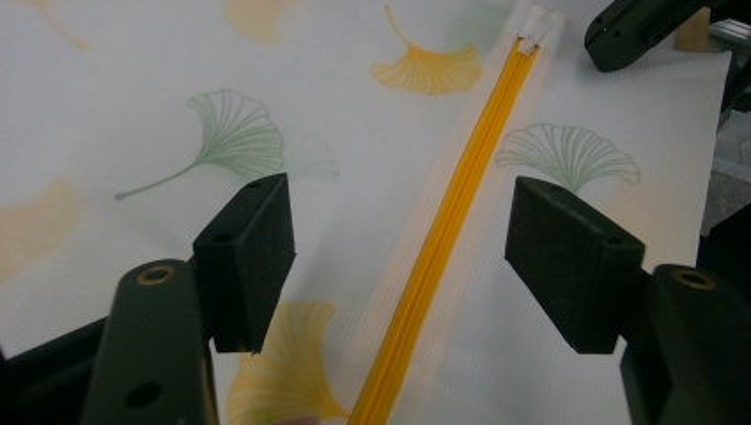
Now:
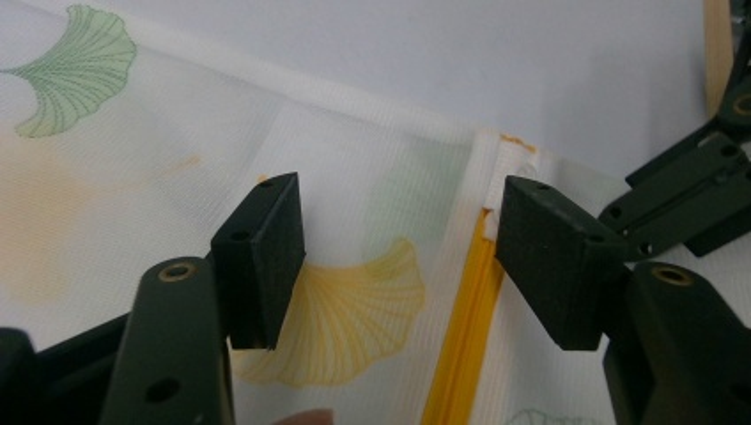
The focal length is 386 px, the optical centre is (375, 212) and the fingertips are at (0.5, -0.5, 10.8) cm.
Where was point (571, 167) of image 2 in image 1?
[575, 23]
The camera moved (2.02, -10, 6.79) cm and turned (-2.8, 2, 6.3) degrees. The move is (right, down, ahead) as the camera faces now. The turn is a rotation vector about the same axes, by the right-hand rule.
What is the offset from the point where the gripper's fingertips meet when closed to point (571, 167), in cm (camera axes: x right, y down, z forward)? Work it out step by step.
Same point in image 1: (575, 23)
Lens distortion: small
Without the rotation = (575, 23) rotated by (2.8, -2, -6.3) degrees = (540, -18)
Shift in y = -18 - 167 = -185 px
Pixels from centre = -18 - 212 = -230 px
Depth = (focal length * move down - pixels from centre * move ahead) / shift = (386 * (-10) - (-230) * 6.79) / (-185) = (-3860 - (-1561.7)) / (-185) = -2298.3 / (-185) = 12.4 cm
Right of the camera = (x - centre x) * depth / focal length = (571 - 375) * 12.4 / 386 = 6.3 cm
Down from the camera = (y - centre y) * depth / focal length = (167 - 212) * 12.4 / 386 = -1.4 cm
Offset = (right, down, depth) - fingertips = (6.3, -1.4, 12.4) - (0.5, -0.5, 10.8) = (5.8, -0.9, 1.6) cm
Between the fingers? no
